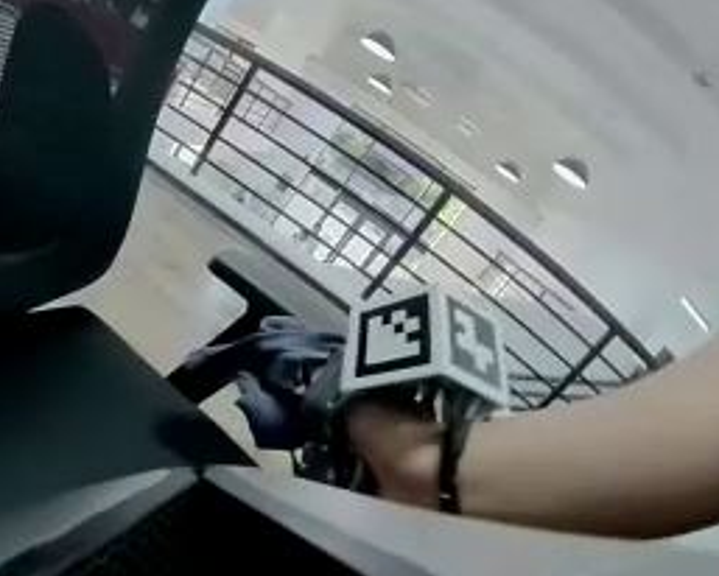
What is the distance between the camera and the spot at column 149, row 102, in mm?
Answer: 389 millimeters
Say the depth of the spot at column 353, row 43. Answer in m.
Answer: 4.739 meters
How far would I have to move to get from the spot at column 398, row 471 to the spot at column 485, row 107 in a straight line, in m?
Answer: 5.301 meters
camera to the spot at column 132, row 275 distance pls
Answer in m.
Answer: 1.430 meters
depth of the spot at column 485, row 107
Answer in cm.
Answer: 488.1 centimeters
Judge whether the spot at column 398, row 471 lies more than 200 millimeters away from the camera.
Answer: yes
